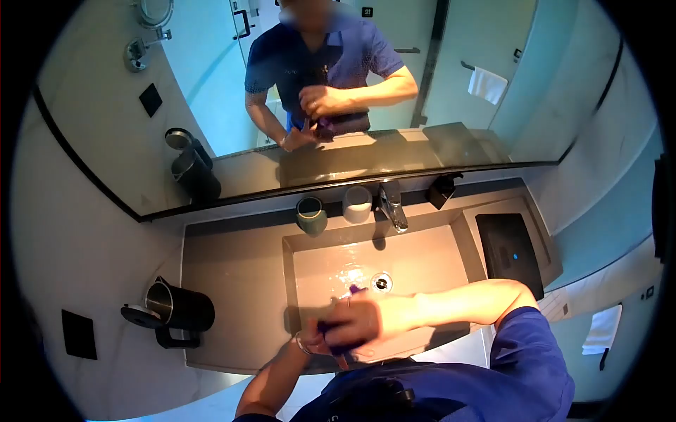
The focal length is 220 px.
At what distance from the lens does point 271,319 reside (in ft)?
1.585

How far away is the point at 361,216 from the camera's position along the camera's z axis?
610 millimetres

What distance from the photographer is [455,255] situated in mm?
703

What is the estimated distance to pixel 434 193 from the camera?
24.09 inches

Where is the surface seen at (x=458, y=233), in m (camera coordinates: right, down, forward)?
(0.440, 0.094, 0.715)

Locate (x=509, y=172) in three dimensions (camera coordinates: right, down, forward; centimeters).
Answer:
(68.6, -14.7, 67.0)

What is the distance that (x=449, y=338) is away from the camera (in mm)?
441

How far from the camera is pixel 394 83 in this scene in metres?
0.524

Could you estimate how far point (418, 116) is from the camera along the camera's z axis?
167.3cm

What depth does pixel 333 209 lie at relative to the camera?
0.610m

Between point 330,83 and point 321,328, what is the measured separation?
64.4 centimetres

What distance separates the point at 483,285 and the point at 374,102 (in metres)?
0.512

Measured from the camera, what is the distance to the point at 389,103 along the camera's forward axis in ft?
1.862

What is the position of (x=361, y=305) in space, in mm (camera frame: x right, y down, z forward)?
(27, 124, 255)

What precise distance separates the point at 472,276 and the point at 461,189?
12.41 inches

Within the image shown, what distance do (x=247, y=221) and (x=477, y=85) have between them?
5.550 ft

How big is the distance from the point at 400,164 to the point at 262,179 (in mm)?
571

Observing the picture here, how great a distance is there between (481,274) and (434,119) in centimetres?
150.7
